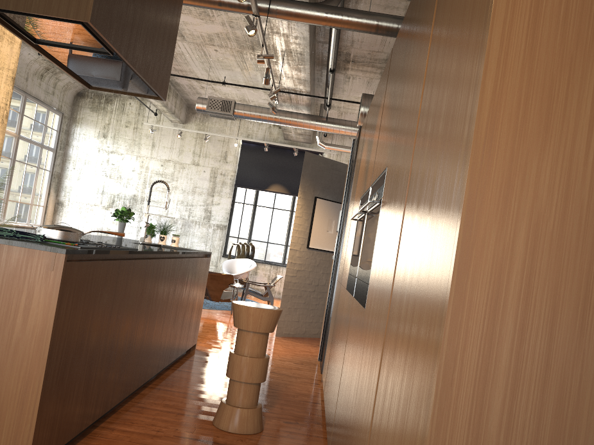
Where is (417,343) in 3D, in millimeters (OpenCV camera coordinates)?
(339, 342, 1597)

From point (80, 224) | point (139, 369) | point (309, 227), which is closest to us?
point (139, 369)

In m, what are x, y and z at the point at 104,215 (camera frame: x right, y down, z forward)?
(-5.72, -0.20, 17.00)

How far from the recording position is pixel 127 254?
420cm

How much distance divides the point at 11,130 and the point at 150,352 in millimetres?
11435

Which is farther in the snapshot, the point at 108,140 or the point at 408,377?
the point at 108,140

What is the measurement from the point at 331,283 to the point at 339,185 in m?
3.03

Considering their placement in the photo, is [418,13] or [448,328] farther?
[418,13]

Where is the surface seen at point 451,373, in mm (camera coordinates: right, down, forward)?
(360, 352, 1314)

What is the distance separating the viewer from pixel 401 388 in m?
1.71

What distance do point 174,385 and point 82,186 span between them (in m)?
13.0

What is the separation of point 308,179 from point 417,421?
8264 mm

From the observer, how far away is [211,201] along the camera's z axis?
16.9 metres

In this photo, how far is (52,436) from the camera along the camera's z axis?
323 cm

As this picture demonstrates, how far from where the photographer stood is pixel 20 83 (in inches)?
561

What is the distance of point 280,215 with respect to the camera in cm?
1696

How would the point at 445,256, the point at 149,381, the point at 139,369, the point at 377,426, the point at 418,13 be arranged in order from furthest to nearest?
the point at 149,381 > the point at 139,369 > the point at 418,13 > the point at 377,426 > the point at 445,256

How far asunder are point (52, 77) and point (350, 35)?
954 centimetres

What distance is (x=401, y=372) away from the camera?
5.75 feet

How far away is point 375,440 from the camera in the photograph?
2032 mm

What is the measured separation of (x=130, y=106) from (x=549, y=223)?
17158mm

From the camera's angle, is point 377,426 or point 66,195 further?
point 66,195

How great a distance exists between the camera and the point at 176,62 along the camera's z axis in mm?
13065
